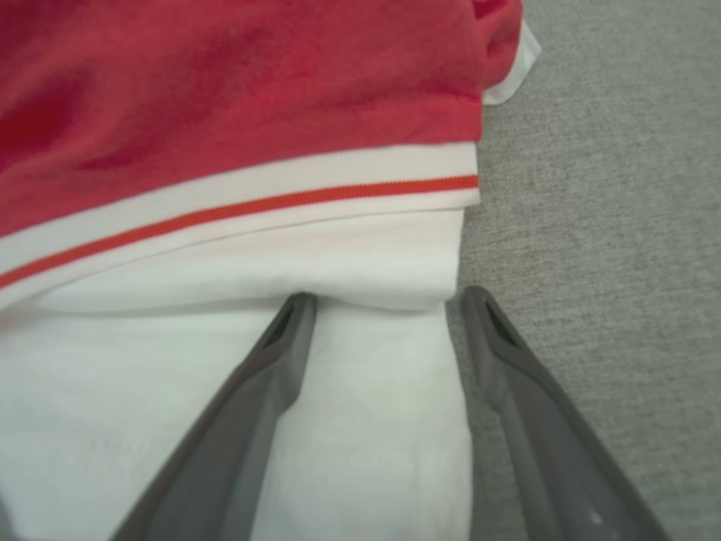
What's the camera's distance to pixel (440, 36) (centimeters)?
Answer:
7.9
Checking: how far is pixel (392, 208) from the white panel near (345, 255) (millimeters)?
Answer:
17
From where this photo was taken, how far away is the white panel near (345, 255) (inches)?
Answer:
3.5
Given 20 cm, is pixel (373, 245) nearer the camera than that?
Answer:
Yes.
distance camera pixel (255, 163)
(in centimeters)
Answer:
9.3
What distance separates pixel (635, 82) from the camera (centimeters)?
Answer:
11.8
